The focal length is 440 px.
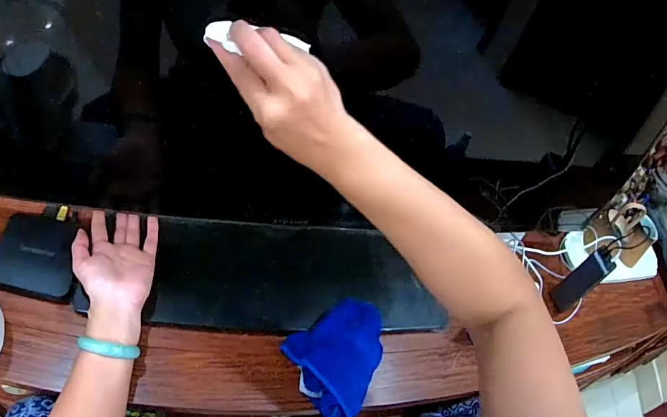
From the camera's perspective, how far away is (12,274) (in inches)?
17.04

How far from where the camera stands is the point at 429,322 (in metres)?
0.613

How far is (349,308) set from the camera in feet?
1.844

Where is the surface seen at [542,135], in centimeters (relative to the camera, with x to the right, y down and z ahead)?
(48.6, -13.7, 92.0)

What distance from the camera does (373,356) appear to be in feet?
1.745

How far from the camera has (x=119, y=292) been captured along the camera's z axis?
0.415 metres

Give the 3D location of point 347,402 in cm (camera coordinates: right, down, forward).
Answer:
(3.1, 22.9, 49.5)

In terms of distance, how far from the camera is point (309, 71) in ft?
1.033

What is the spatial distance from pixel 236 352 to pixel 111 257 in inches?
7.31

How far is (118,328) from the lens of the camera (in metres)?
0.402

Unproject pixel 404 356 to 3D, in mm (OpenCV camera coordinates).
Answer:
(107, 199, 580)

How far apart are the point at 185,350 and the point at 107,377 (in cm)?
11.7

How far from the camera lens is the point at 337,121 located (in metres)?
0.342

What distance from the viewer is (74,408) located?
350mm
